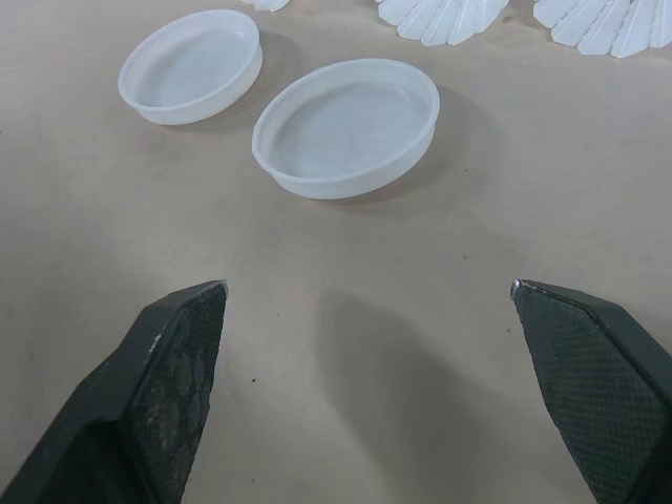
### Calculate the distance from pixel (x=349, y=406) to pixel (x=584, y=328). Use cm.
5.7 cm.

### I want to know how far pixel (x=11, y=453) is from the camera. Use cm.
11.4 cm.

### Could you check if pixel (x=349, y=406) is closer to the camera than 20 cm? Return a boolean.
True

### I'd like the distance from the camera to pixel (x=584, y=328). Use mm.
72 mm.

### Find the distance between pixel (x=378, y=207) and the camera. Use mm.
130 mm.

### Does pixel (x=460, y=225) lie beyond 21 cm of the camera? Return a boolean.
False

